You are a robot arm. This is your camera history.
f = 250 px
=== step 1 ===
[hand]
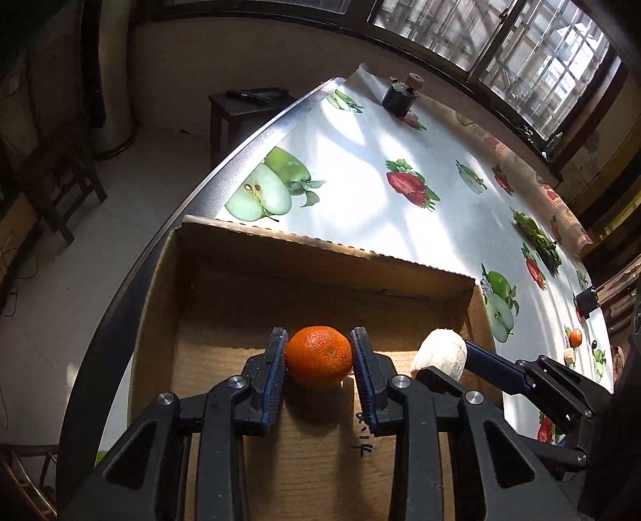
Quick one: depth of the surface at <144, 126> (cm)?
approx. 120.7 centimetres
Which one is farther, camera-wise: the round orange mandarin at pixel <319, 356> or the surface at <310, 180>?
the surface at <310, 180>
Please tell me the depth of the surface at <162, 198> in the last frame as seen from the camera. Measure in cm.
approx. 100.5 centimetres
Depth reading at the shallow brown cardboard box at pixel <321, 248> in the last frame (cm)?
approx. 12.2 centimetres
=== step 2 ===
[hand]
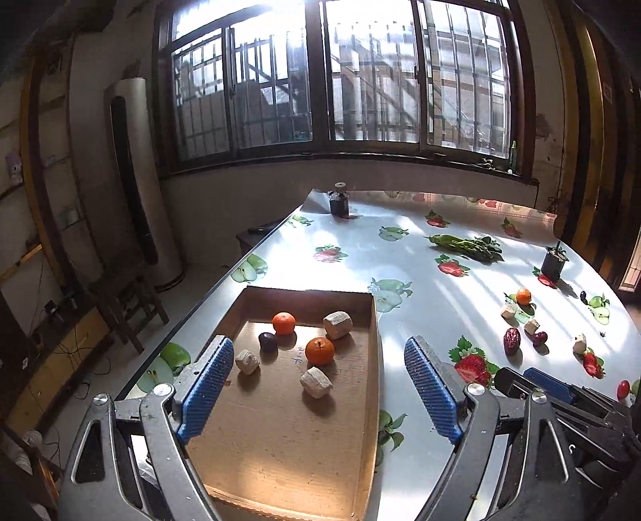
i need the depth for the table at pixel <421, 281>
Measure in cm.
approx. 42.6 centimetres
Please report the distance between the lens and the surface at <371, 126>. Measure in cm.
approx. 127.3 centimetres
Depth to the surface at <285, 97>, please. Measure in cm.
approx. 128.6 centimetres
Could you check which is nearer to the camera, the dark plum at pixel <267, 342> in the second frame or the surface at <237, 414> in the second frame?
the surface at <237, 414> in the second frame
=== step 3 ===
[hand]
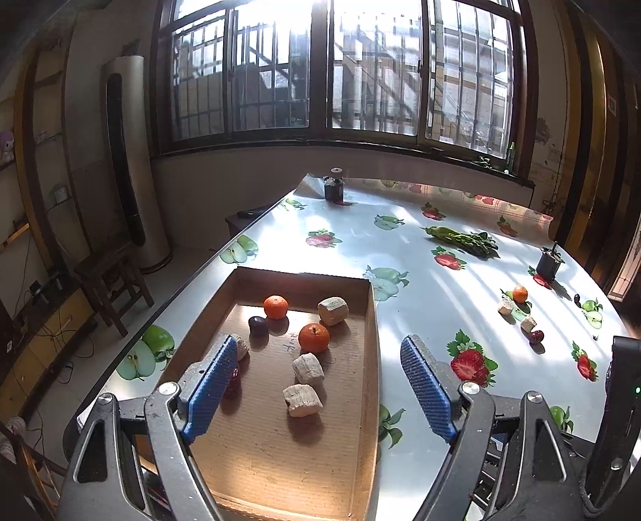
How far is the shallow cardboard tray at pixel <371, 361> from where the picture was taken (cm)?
approx. 24.4 centimetres
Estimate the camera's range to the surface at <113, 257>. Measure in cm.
approx. 103.9 centimetres
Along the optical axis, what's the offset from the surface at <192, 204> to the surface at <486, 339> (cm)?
approx. -136.8 centimetres
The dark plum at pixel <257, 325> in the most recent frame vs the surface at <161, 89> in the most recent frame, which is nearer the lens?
the dark plum at pixel <257, 325> in the most recent frame
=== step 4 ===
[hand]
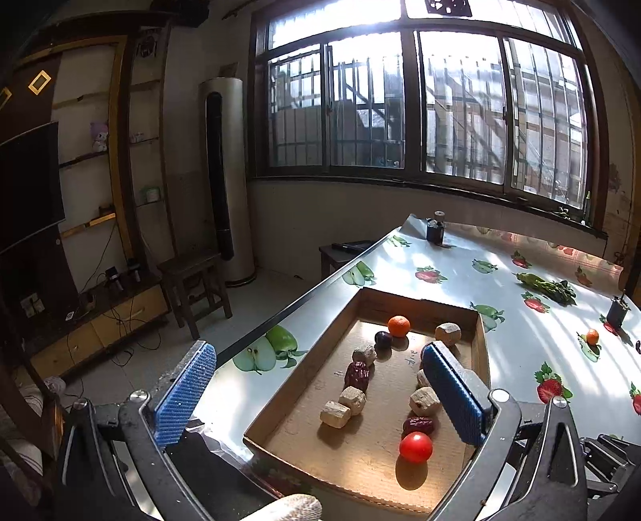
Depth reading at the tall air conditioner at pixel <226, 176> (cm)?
approx. 164.1 centimetres
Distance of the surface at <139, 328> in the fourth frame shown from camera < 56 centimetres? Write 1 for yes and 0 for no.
0
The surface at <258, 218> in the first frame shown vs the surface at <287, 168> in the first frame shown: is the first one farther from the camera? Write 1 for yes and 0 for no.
0
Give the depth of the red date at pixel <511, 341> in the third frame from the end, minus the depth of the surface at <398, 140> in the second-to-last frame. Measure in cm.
-98.9 centimetres
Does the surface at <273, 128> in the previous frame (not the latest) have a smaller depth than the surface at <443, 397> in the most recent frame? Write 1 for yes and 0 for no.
0
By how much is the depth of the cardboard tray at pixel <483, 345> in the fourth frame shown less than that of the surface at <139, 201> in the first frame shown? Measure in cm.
69.9 centimetres
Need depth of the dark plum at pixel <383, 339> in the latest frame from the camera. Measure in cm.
approx. 30.7 centimetres
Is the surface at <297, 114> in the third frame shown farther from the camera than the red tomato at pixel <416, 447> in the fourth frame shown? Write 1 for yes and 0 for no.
1
